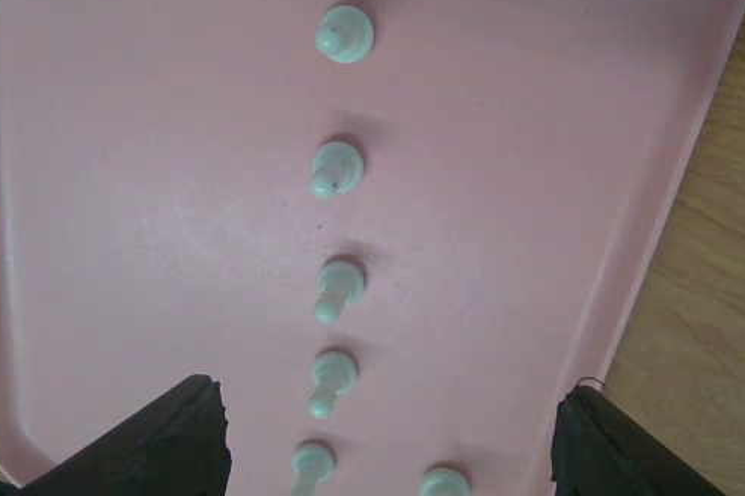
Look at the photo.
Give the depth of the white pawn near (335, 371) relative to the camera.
I'd estimate 0.204 metres.
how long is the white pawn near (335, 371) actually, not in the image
0.022 metres, roughly.
